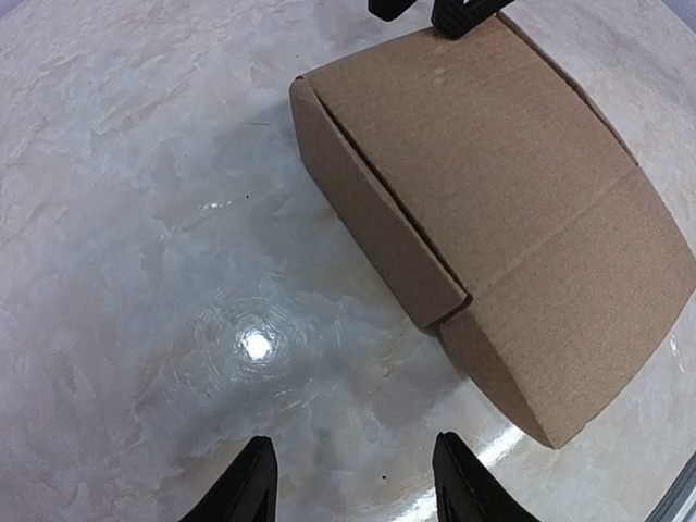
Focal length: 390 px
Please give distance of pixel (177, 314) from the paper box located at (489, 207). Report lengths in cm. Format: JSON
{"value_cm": 14.1}
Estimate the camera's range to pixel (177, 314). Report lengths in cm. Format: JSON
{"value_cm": 16.6}
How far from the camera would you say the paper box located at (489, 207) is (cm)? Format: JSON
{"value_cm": 12.0}
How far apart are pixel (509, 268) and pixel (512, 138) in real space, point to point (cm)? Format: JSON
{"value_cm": 5.0}
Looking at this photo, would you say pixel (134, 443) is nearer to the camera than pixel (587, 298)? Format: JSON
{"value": false}
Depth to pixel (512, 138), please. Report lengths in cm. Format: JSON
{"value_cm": 12.7}
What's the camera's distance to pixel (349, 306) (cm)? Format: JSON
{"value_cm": 17.1}
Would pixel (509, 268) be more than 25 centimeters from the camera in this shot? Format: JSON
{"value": false}
